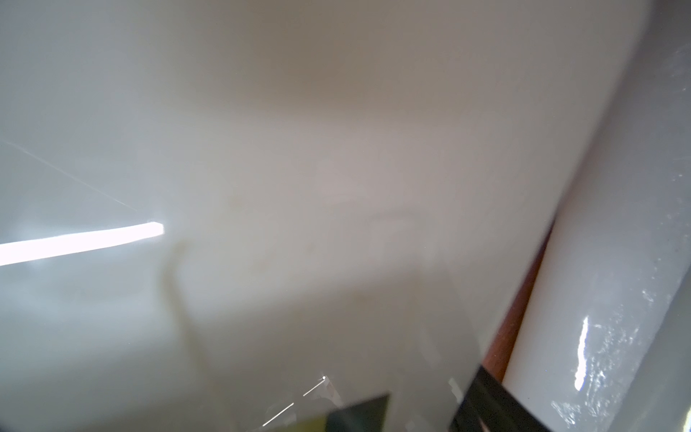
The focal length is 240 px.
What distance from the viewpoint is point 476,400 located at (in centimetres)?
6.8

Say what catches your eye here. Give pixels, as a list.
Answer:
- lid [299,187]
